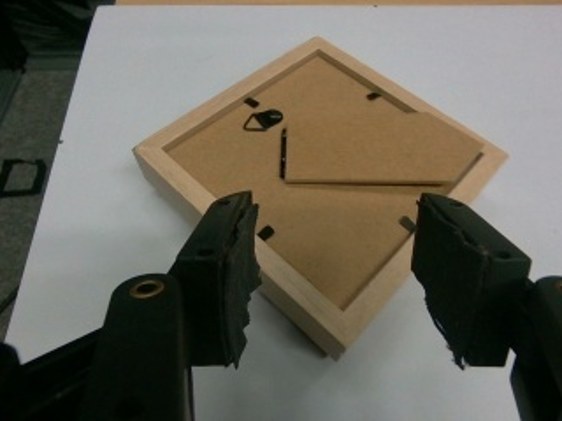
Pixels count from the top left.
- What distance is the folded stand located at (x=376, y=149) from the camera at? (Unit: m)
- 0.165 m
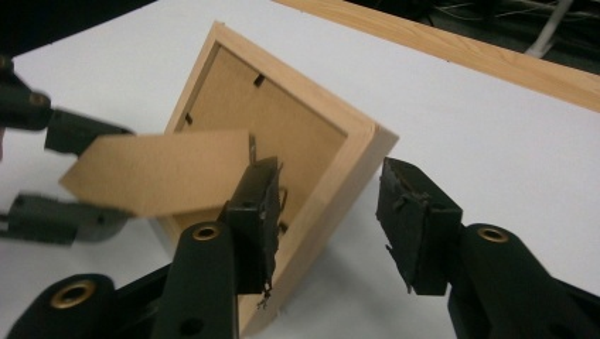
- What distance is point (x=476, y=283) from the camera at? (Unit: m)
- 0.059 m
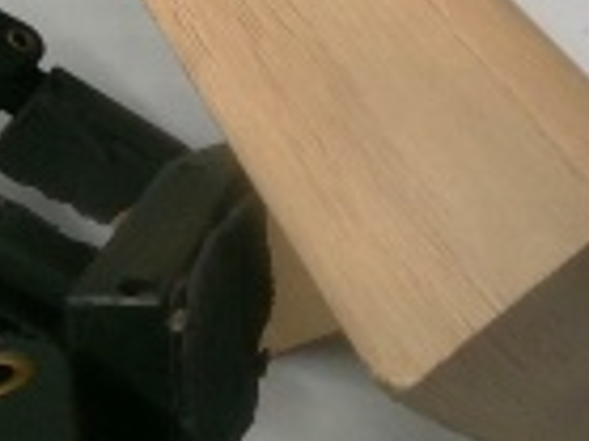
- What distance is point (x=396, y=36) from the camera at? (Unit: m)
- 0.085 m
